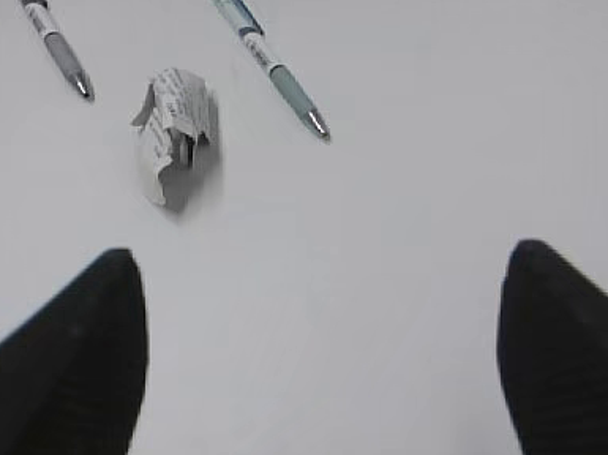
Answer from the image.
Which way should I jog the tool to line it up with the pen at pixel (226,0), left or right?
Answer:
Left.
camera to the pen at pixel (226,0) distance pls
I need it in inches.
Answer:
Approximately 18.9 in.
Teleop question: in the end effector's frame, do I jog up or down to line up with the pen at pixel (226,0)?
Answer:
Down.
